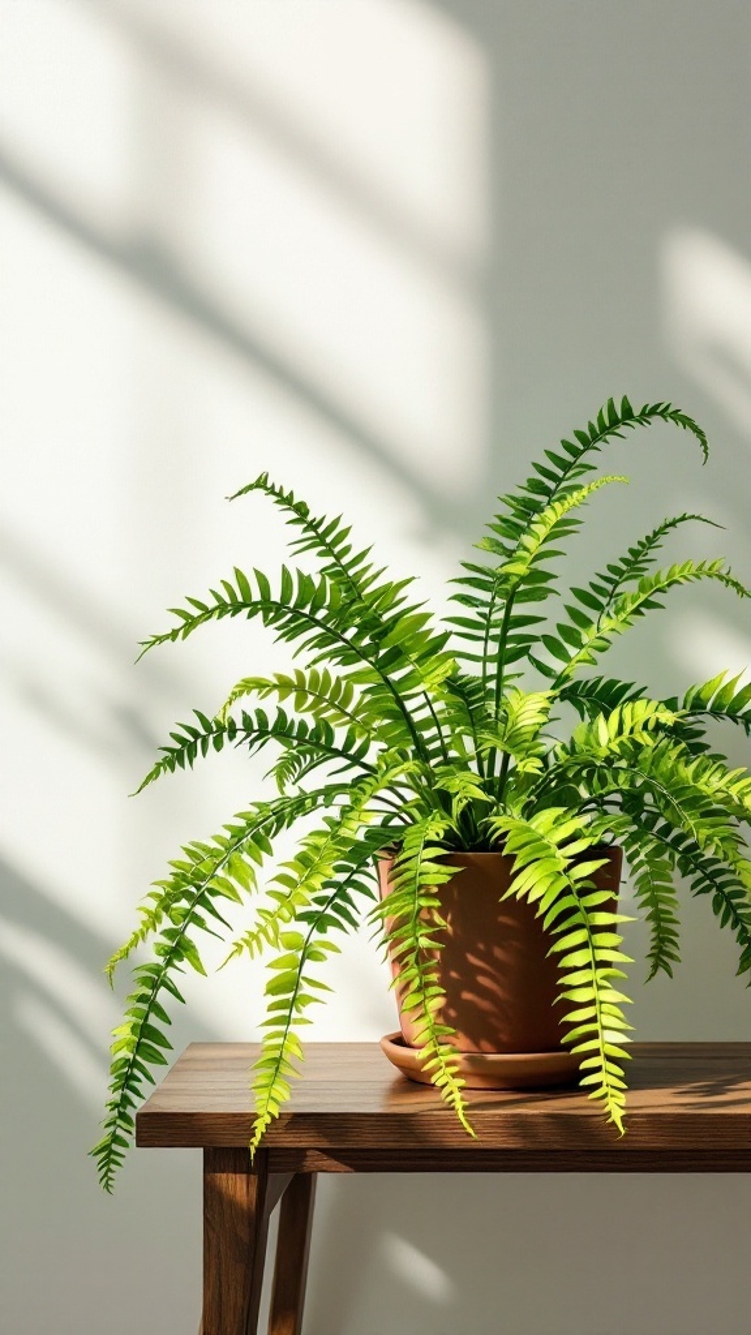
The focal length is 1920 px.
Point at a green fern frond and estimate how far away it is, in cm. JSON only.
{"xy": [179, 949], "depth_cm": 141.9}
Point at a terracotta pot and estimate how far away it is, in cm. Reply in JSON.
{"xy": [496, 961], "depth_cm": 143.2}
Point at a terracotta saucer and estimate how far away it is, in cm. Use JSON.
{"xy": [490, 1067], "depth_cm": 142.3}
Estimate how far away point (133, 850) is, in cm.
176.7
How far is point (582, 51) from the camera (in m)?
1.801
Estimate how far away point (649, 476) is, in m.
1.785
